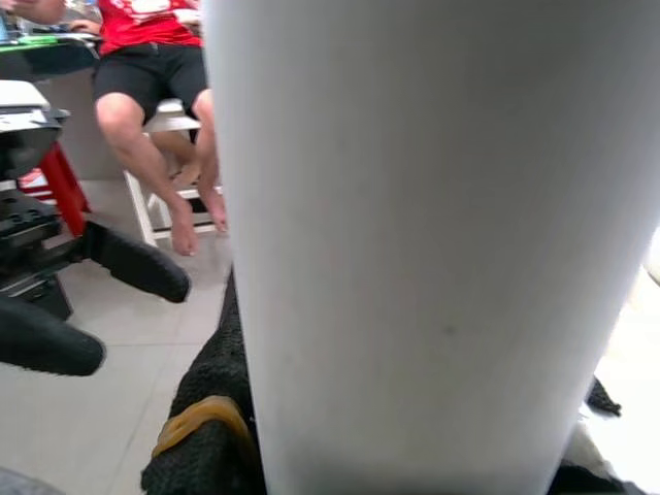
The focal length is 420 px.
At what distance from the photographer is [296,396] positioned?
0.060 meters

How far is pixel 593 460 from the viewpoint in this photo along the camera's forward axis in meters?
0.063

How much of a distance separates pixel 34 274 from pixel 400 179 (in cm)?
24.0

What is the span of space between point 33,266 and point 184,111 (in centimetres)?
95.2

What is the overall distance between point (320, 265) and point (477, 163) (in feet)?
0.069

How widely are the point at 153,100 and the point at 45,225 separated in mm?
967

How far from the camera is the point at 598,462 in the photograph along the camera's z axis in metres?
0.062

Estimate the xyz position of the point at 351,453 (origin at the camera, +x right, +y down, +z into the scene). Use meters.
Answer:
(0.003, 0.031, 0.062)

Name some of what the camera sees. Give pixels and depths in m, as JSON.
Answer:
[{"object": "person", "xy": [155, 62], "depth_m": 1.094}]

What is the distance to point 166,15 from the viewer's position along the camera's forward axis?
1.099 metres

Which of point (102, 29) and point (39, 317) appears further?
point (102, 29)

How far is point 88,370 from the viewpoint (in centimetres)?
18.1

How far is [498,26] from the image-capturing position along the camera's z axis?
36 millimetres

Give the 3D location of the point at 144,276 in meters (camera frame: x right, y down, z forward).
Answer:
(-0.108, 0.018, 0.242)

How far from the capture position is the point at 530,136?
4.0cm

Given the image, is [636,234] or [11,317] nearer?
[636,234]

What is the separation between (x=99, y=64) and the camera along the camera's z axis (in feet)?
3.530

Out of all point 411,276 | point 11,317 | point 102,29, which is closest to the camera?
point 411,276
